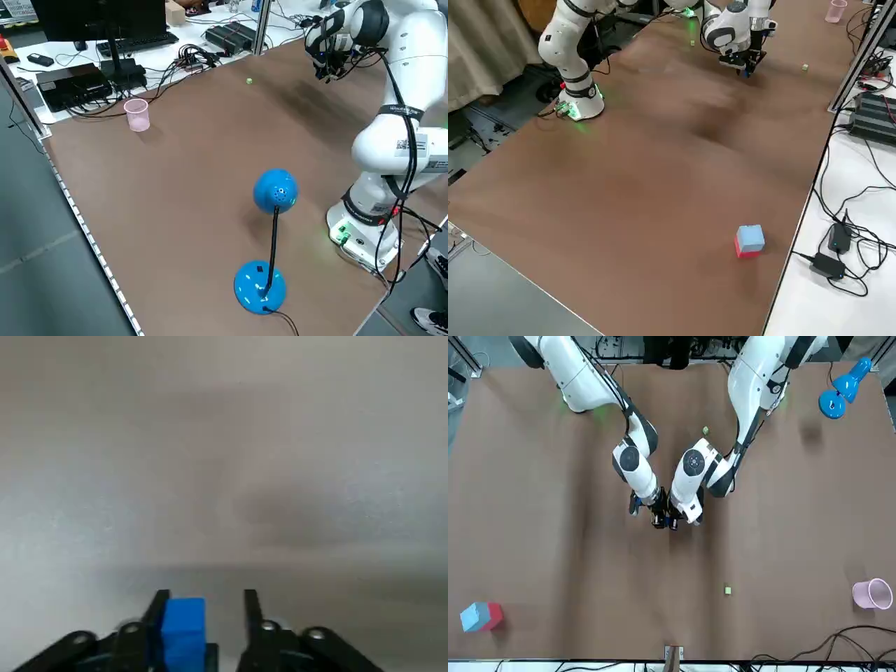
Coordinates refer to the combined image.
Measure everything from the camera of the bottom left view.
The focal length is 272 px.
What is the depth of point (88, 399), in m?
0.167
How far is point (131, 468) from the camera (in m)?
0.182
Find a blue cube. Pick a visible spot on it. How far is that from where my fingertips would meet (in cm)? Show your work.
Where the fingertips would meet: pixel (210, 600), depth ≈ 15.6 cm
Blue cube: pixel (184, 626), depth ≈ 11.8 cm
Forward = object depth − fingertip depth = 11.8 − 15.6 = -3.8 cm
Right of the fingertips ≈ -0.9 cm
Down from the fingertips ≈ -0.2 cm
Distance = √(forward² + right² + down²) = √((-3.8)² + (-0.9)² + (-0.2)²) = 3.9 cm
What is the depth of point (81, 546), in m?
0.213
